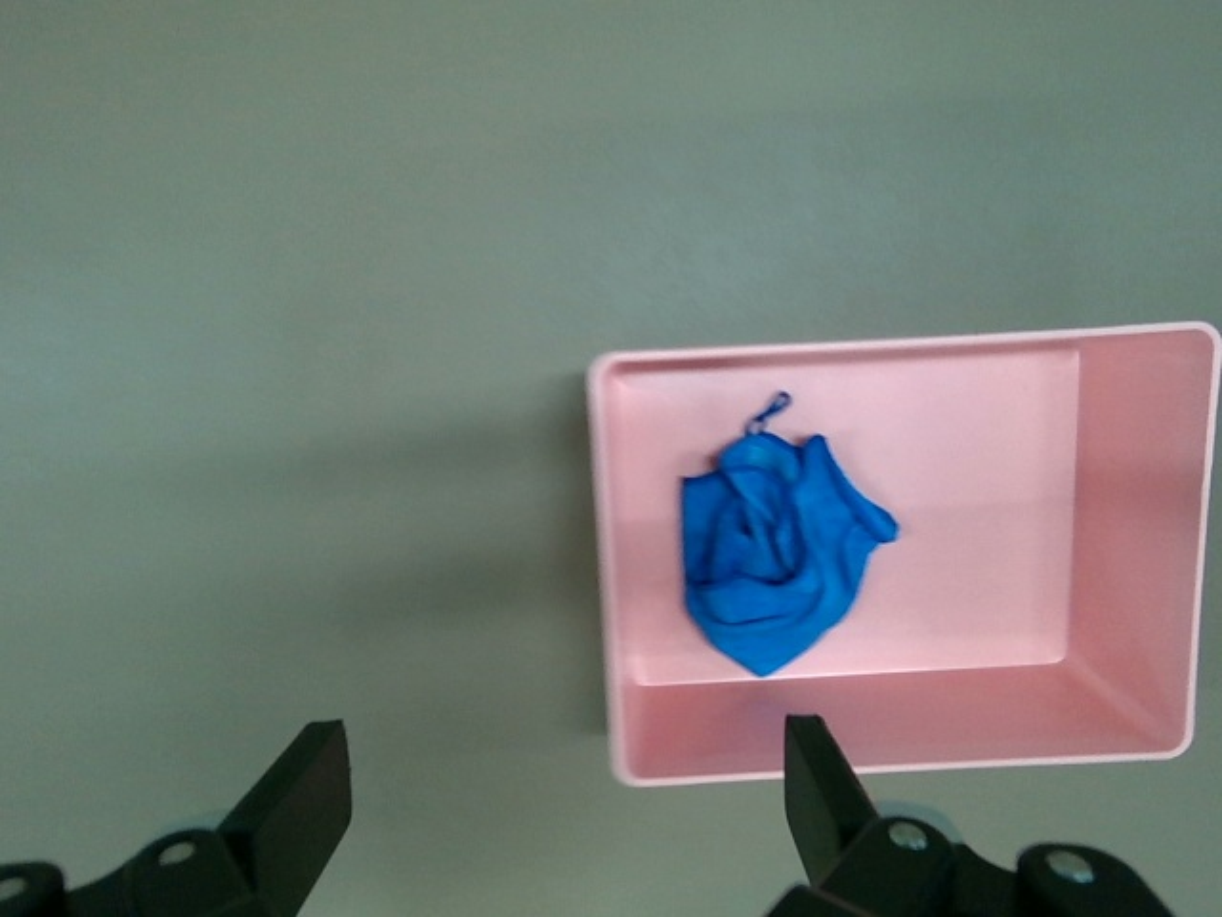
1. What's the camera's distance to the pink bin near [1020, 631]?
497 millimetres.
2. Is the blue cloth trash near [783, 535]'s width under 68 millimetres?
No.
